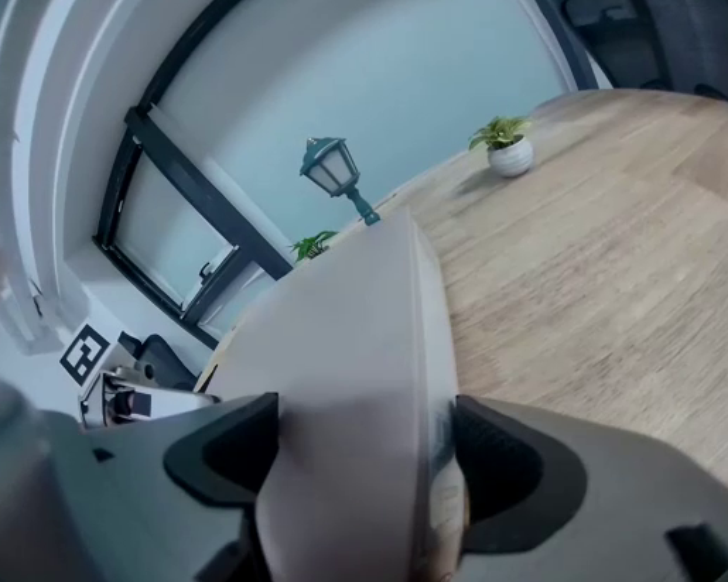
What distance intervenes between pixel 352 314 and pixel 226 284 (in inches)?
47.76

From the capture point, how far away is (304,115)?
0.658 metres

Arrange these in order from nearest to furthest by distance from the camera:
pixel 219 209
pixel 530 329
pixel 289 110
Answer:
pixel 530 329 → pixel 289 110 → pixel 219 209

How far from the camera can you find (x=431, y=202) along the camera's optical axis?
0.335m

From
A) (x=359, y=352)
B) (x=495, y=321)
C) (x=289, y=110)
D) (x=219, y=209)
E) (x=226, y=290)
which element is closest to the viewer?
(x=359, y=352)

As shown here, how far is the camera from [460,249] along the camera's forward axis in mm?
212

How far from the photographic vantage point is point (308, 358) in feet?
0.344

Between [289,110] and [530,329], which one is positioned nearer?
[530,329]

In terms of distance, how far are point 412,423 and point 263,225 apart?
1053 mm

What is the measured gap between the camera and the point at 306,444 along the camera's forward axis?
75 millimetres

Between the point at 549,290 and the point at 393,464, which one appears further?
the point at 549,290

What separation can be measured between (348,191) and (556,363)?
30.2 centimetres

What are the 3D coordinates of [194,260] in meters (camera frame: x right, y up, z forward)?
(-0.971, 0.176, 1.025)

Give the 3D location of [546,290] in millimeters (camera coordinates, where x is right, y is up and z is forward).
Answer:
(126, 1, 122)

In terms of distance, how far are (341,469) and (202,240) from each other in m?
1.274

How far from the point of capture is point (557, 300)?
11.2 cm

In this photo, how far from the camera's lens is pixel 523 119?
194 millimetres

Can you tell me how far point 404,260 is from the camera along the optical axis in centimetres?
11.1

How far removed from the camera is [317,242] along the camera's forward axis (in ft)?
1.091

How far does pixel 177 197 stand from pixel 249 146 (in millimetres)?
474

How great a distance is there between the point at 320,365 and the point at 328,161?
0.836 feet

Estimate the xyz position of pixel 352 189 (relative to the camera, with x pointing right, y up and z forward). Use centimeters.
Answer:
(-1.6, 14.8, 29.4)

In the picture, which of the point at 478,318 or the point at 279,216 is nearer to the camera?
the point at 478,318
